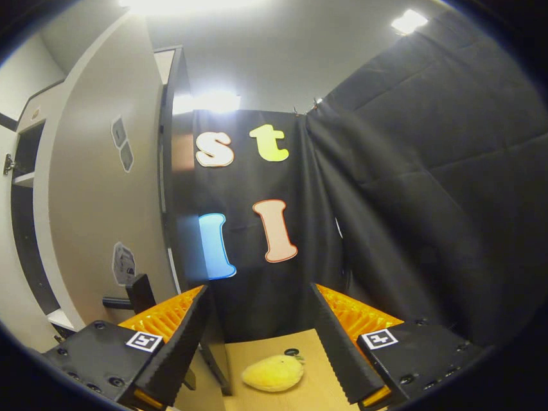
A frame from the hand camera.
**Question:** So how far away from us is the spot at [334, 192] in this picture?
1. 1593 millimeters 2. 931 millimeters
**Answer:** 2

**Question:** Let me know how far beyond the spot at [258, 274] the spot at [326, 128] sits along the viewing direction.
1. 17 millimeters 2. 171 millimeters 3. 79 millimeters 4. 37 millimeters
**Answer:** 2

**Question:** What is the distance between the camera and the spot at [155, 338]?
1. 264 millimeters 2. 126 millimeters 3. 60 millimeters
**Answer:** 3

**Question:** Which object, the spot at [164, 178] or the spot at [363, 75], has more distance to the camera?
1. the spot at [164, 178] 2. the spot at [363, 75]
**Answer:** 2

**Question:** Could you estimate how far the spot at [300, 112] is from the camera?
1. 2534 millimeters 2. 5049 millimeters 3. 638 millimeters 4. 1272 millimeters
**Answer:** 4

